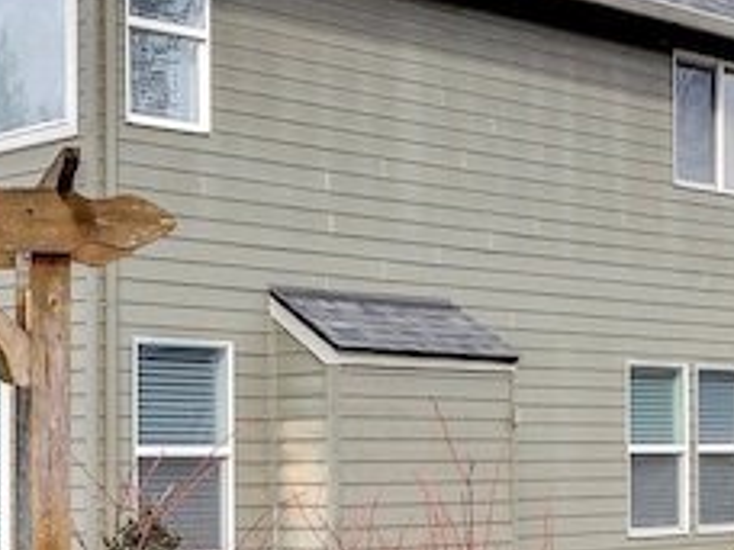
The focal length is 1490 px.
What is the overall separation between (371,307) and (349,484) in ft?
5.33

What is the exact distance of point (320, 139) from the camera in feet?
38.2

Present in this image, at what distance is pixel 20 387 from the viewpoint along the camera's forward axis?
3.78m

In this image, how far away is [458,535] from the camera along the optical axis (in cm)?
1072

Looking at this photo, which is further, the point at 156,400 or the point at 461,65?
the point at 461,65

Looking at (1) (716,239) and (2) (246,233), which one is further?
(1) (716,239)

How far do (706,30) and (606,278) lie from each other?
7.64 ft

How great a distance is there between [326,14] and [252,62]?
2.94ft

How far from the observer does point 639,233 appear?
14348 millimetres

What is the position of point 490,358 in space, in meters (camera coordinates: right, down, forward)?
(0.92, 0.64, 11.64)

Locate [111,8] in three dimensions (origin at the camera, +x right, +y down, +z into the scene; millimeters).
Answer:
(-1734, -1811, 10208)

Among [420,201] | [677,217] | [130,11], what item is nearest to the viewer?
[130,11]

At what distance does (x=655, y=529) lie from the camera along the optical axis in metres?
14.1

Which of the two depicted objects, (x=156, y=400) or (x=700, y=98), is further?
(x=700, y=98)

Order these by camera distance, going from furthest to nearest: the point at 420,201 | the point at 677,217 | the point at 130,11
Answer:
1. the point at 677,217
2. the point at 420,201
3. the point at 130,11

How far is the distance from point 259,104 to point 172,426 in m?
2.48

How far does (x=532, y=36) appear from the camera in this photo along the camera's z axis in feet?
44.2

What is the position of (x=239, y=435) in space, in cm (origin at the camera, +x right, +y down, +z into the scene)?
(-91, 116, 1078)

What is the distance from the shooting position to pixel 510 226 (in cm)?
1314

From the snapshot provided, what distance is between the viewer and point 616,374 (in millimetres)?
13878

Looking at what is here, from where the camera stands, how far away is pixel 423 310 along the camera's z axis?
12072mm

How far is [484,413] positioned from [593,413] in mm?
2206

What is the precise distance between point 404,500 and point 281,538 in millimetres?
943
